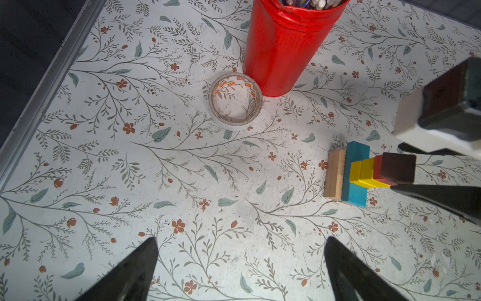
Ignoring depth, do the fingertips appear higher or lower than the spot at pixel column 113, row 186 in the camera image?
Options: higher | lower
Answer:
lower
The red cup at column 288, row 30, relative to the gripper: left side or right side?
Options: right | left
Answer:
right
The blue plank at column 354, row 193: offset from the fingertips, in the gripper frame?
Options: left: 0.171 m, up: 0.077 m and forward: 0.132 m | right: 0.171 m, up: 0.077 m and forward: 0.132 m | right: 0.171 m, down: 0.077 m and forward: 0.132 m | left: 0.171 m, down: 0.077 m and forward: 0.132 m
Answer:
right: 0.171 m, down: 0.077 m and forward: 0.132 m
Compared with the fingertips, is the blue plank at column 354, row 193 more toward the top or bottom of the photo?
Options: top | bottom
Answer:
top
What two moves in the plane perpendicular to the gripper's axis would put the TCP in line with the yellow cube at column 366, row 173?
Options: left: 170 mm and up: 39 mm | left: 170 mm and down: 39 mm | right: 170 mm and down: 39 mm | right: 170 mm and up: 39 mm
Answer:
right: 170 mm and down: 39 mm
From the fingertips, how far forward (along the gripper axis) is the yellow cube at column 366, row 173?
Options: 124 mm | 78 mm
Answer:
124 mm
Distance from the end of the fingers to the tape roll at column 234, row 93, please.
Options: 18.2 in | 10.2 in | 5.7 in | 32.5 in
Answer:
10.2 in
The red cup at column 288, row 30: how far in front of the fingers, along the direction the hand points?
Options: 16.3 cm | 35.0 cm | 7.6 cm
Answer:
16.3 cm
